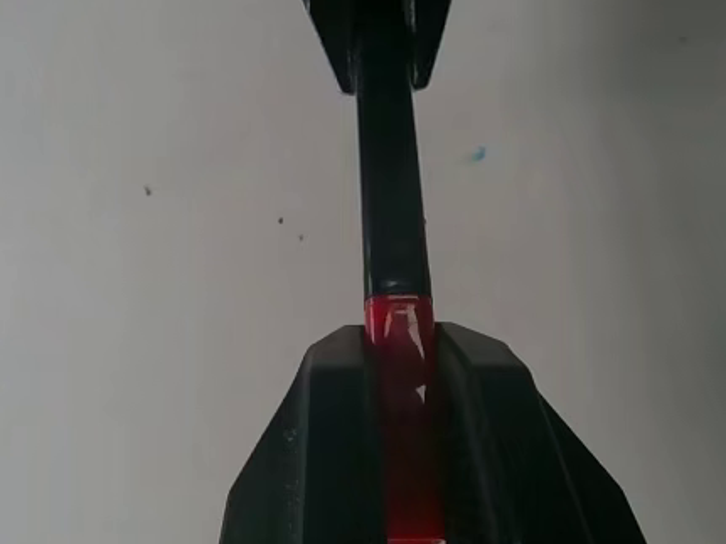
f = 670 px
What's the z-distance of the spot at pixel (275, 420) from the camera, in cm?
7.5 cm
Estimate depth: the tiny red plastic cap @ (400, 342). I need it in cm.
8.9 cm
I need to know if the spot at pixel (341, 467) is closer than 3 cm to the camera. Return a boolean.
false
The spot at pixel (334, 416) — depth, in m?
0.070 m
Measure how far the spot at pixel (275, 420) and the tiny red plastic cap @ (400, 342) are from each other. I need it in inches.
0.9 in
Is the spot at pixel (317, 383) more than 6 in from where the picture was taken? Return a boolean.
false
